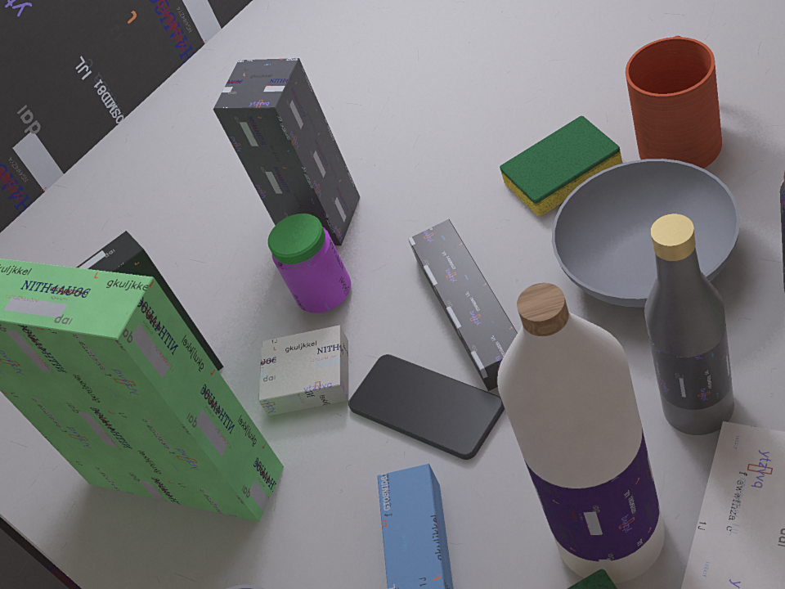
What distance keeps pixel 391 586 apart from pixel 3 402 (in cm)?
53.0

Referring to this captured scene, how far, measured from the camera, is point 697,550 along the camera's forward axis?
895mm

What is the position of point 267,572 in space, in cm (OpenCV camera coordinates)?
(-10.9, 24.4, 100.8)

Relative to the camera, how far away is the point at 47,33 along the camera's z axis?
53.59 inches

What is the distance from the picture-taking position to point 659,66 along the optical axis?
1.16 meters

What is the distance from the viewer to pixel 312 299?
1.16m

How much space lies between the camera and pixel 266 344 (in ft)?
3.73

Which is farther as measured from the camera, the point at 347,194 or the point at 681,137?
the point at 347,194

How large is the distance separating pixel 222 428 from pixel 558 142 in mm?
476

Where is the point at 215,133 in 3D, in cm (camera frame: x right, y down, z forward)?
(-21.8, -19.8, 141.6)

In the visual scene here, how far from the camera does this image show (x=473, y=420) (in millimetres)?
1037

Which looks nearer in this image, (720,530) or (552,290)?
(552,290)

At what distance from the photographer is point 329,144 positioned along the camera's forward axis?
1193 mm

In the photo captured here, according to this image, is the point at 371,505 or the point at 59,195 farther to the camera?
the point at 59,195

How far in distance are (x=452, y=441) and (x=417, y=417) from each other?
0.04m

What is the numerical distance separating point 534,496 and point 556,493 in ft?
0.55

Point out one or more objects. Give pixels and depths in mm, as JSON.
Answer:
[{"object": "box", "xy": [304, 370], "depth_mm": 1103}]

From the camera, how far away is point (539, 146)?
47.47 inches
